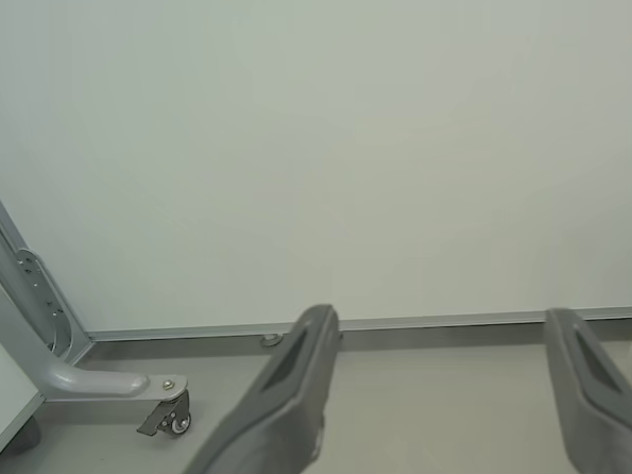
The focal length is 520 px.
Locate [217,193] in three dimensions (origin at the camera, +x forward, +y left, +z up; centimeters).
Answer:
(72.8, 12.5, 5.5)

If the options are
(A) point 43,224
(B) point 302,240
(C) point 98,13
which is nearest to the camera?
(C) point 98,13

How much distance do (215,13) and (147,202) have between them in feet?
0.896

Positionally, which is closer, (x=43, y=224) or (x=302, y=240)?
(x=302, y=240)

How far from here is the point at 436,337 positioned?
32.03 inches

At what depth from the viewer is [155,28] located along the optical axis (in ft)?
2.091

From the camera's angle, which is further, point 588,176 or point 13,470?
point 13,470

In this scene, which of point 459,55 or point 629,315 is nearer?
point 459,55

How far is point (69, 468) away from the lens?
30.43 inches

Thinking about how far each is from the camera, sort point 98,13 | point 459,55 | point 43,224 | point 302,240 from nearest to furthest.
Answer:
point 459,55 → point 98,13 → point 302,240 → point 43,224

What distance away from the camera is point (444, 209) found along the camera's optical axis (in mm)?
657

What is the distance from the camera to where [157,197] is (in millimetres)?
752

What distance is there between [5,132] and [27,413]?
37.6cm

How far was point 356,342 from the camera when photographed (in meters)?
0.853

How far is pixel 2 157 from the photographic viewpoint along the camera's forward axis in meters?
0.779

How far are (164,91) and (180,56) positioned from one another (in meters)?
0.049

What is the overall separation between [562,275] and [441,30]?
0.351 meters

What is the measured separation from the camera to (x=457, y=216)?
2.151 ft

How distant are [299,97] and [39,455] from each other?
638mm

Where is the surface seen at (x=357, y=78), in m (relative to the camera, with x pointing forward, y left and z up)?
(0.607, -0.049, 0.179)

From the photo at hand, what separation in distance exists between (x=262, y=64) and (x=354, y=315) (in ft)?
1.191

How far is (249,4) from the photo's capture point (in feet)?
1.963

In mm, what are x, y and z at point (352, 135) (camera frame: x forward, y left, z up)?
(641, -45, 121)
